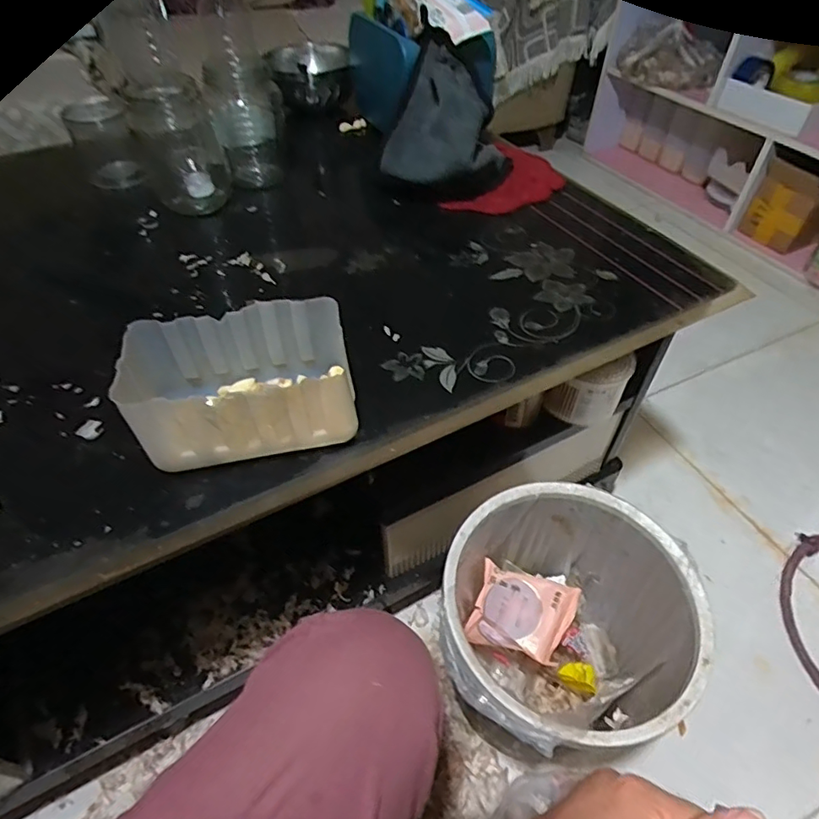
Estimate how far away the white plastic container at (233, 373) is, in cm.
41.3
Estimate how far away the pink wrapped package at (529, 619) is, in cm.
59.0
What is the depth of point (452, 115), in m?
0.59
